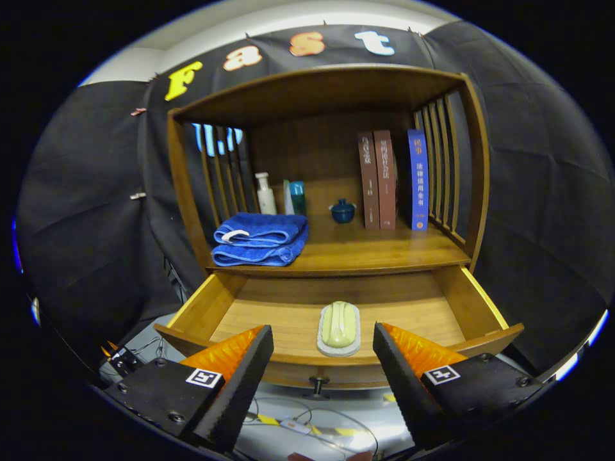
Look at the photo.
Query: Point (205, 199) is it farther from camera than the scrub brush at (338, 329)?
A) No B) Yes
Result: B)
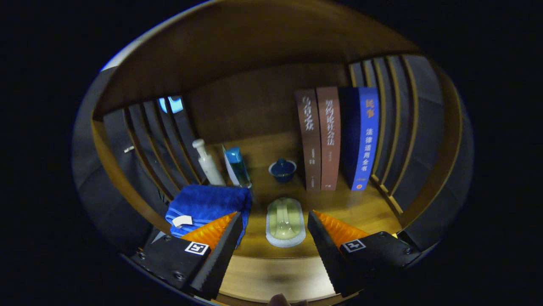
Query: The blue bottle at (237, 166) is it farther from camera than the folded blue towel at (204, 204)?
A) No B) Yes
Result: B)
